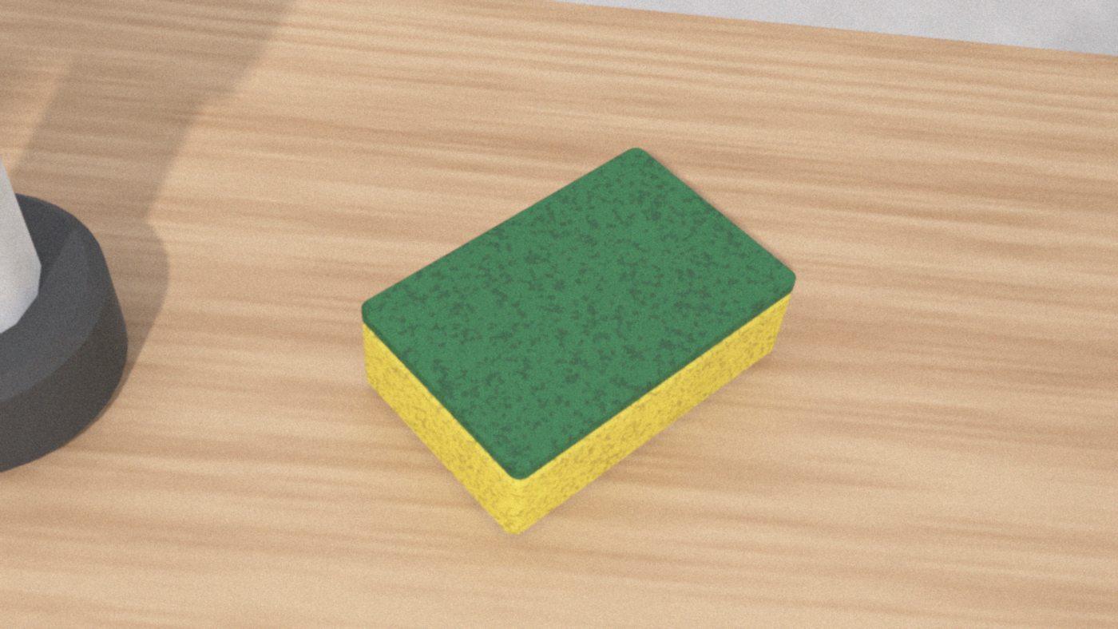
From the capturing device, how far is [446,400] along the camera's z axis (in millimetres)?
310

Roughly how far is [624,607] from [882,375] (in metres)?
0.108

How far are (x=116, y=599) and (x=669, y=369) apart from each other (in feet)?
0.481

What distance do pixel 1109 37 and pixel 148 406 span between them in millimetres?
1418

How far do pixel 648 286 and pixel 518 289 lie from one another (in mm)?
35

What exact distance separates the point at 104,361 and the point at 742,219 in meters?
0.195

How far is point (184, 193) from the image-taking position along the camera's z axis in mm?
390

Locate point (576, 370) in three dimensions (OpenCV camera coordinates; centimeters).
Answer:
(0.5, 1.4, 31.7)

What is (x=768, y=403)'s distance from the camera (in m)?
0.356

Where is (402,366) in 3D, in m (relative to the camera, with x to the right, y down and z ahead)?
(-0.040, 0.013, 0.323)

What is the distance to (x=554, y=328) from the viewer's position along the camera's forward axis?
0.325 metres

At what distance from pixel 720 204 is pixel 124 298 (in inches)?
7.23

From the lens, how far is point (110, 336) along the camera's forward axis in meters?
0.329

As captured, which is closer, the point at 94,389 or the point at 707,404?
the point at 94,389

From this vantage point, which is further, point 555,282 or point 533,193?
point 533,193

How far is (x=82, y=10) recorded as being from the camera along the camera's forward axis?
0.441m

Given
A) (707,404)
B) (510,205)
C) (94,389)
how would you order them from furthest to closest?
(510,205) → (707,404) → (94,389)

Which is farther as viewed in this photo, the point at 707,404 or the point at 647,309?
the point at 707,404

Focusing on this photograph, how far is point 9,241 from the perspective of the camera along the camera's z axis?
299 millimetres

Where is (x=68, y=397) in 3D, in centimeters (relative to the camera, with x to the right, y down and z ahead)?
(-12.3, 2.1, 31.8)

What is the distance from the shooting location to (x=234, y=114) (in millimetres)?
414

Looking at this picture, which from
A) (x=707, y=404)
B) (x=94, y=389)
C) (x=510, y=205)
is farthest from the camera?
(x=510, y=205)

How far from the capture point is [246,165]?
0.400 meters
